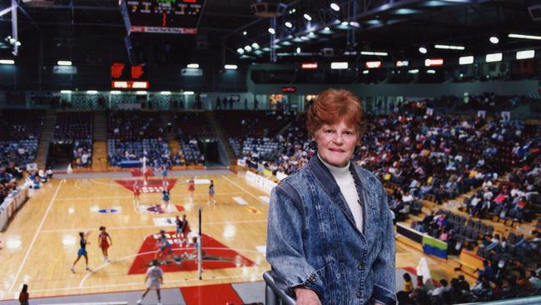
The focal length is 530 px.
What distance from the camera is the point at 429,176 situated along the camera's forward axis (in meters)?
22.1

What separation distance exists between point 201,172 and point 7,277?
22301 millimetres

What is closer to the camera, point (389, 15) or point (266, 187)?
point (389, 15)

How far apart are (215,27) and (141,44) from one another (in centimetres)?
1626

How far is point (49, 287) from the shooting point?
13258 mm

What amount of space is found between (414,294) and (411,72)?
32.4m

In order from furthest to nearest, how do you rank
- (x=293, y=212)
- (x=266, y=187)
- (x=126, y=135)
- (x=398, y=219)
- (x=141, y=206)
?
1. (x=126, y=135)
2. (x=266, y=187)
3. (x=141, y=206)
4. (x=398, y=219)
5. (x=293, y=212)

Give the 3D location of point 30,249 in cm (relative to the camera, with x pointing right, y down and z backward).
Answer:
(-754, 304, -1670)

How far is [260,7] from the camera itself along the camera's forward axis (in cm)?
1875

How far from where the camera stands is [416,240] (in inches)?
683

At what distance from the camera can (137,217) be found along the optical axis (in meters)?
21.5

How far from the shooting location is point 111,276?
1423 centimetres

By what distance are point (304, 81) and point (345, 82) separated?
153 inches

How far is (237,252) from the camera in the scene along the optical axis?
1672 cm

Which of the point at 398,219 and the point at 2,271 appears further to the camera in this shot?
the point at 398,219

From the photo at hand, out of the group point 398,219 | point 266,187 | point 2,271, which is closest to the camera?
point 2,271

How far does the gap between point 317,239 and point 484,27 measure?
27373mm

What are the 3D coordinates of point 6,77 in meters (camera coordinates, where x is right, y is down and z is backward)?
(-20.97, -5.91, -42.22)

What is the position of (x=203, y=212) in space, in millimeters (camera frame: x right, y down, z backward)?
(-2873, 2552, -22812)

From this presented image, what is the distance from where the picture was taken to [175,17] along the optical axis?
53.5ft

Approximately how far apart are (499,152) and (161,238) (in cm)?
1460

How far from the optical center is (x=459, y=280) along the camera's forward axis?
38.1 ft
